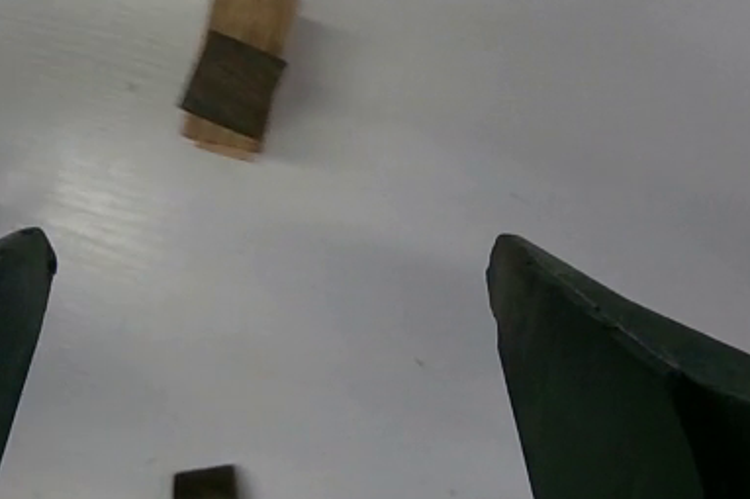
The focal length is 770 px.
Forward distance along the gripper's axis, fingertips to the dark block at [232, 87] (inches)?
Around 4.3 inches
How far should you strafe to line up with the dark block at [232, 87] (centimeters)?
Left by 1.7 centimeters
